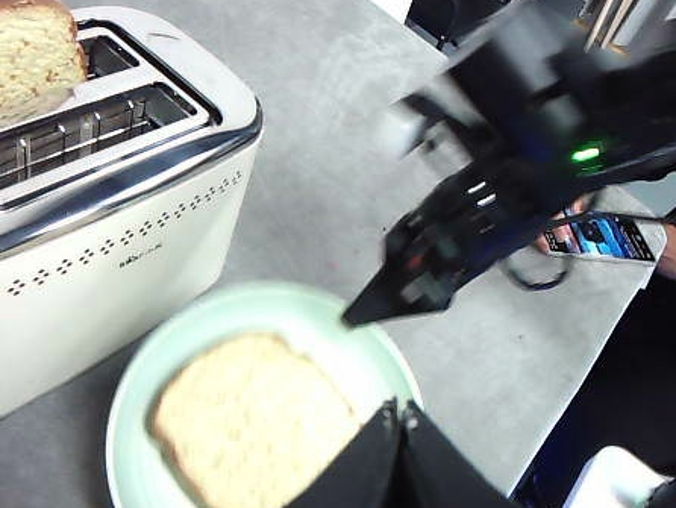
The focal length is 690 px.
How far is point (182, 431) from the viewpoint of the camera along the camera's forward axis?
463 millimetres

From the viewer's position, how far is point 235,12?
903 mm

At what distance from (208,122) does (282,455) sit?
225 mm

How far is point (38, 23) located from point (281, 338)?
257mm

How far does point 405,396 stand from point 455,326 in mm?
133

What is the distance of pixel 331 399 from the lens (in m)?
0.506

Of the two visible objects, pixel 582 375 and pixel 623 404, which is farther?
pixel 623 404

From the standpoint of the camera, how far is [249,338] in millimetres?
519

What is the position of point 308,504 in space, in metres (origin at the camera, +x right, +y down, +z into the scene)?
(-0.004, 0.033, 0.089)

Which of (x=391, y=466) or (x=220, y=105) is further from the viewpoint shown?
(x=220, y=105)

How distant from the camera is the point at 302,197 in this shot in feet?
2.323

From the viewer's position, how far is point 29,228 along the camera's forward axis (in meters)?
0.355

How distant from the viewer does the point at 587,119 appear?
349 mm

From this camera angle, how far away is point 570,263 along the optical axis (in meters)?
0.773

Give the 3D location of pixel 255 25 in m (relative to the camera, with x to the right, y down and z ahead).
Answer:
(-0.102, -0.288, 0.898)

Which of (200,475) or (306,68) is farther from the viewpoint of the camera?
(306,68)

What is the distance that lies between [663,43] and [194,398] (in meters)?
0.359
